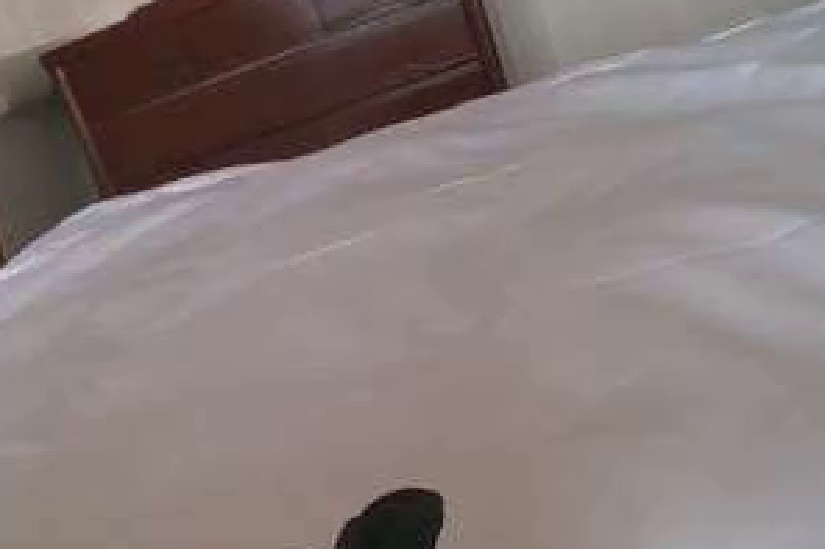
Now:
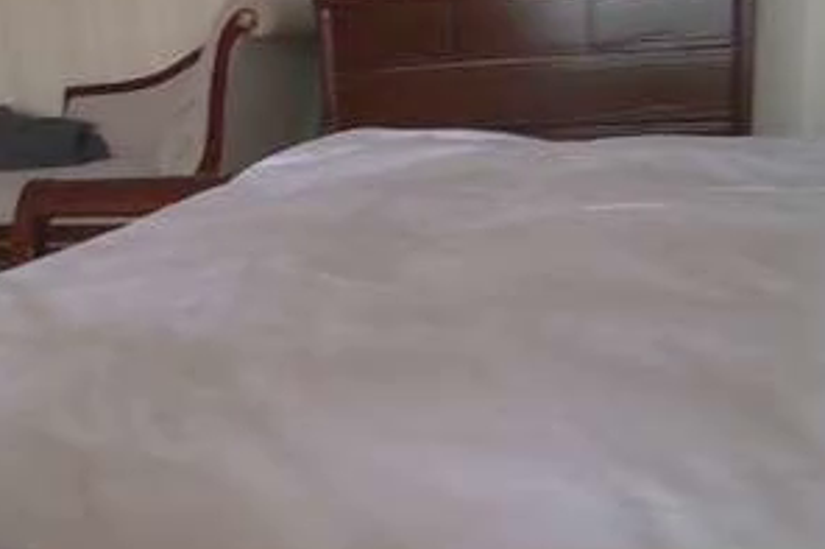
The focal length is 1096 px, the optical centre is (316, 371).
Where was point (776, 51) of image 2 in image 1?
out of view
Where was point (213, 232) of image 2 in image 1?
out of view
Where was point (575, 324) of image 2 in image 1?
[252, 446]
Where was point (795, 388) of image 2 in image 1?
[458, 483]
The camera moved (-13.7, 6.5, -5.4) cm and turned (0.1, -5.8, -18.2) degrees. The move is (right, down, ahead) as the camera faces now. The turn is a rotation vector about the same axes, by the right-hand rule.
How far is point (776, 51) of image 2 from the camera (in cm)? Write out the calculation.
In image 1: out of view, so can't triangulate
Depth: about 304.0 cm
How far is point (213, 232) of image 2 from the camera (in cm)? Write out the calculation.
In image 1: out of view, so can't triangulate
Depth: about 97.0 cm
